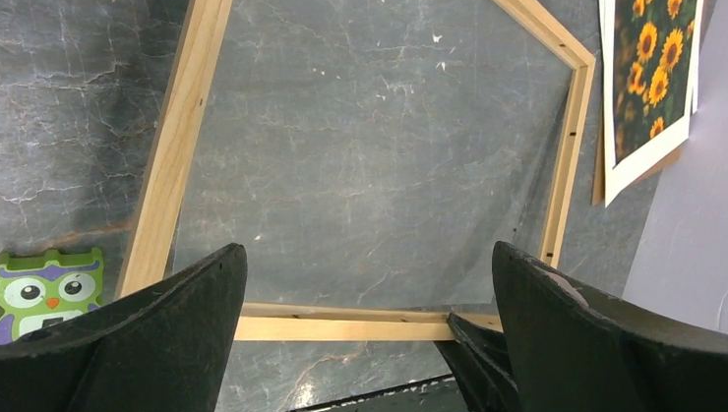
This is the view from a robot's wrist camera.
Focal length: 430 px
(1) Which of the point at (436, 268) and the point at (29, 293) is the camera farther from? Answer in a sentence.
Solution: Seen from the camera, of the point at (436, 268) and the point at (29, 293) the further one is the point at (436, 268).
(2) Could you estimate how far the point at (246, 195) is from the camera? Answer in a sentence.
Solution: From the lens, the point at (246, 195) is about 0.307 m away.
(3) Depth of the point at (55, 291) from the viewer? Answer in a sentence.
Solution: The point at (55, 291) appears at a camera distance of 0.238 m.
(4) What's the depth of the point at (715, 60) in this frame? Answer in a sentence.
Solution: The estimated depth of the point at (715, 60) from the camera is 0.720 m.
(5) Find the distance between the point at (168, 69) and the camera. Answer in a sentence.
Solution: From the lens, the point at (168, 69) is about 0.257 m away.
